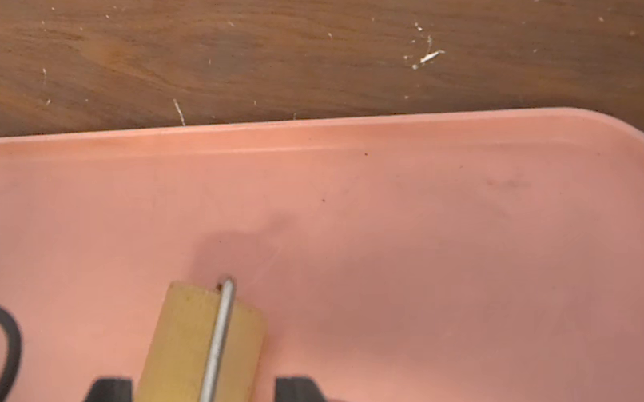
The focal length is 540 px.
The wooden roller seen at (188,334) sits 21.5 cm from the camera.
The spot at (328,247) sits 24.8 cm from the camera.
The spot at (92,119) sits 27.5 cm from the camera.
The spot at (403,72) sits 26.8 cm from the camera.
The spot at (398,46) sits 27.3 cm from the camera.
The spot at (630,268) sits 24.0 cm from the camera.
